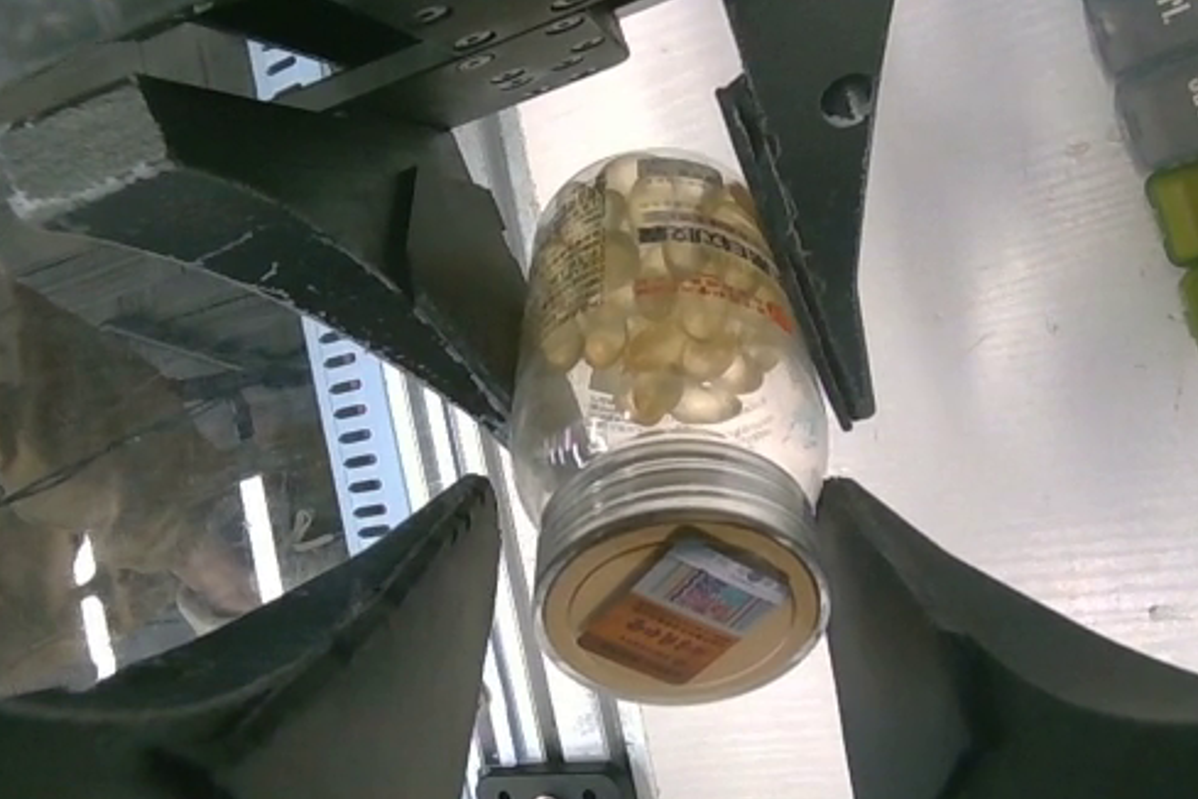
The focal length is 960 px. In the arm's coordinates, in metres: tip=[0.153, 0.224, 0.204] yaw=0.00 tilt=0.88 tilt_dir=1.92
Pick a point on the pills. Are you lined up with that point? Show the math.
Pills: pixel (665, 312)
Where the gripper would land if lowered vertically: (658, 494)
Gap right in the picture ~ 0.003 m
Gap up in the picture ~ 0.029 m
Picture right, in the arm's axes = (cos(yaw), sin(yaw)) = (cos(0.00), sin(0.00)) = (1.000, 0.000)
Picture up, in the arm's axes = (-sin(yaw), cos(yaw)) = (0.000, 1.000)
Move = gap right * picture right + gap up * picture up = 0.003 * (1.000, 0.000) + 0.029 * (0.000, 1.000) = (0.003, 0.029) m
Goal = tip + move = (0.153, 0.224) + (0.003, 0.029) = (0.156, 0.253) m
Length of the move = sqrt(0.003**2 + 0.029**2) = 0.029 m
Lined up (within 0.02 m)? 0.029 >= 0.02, so no
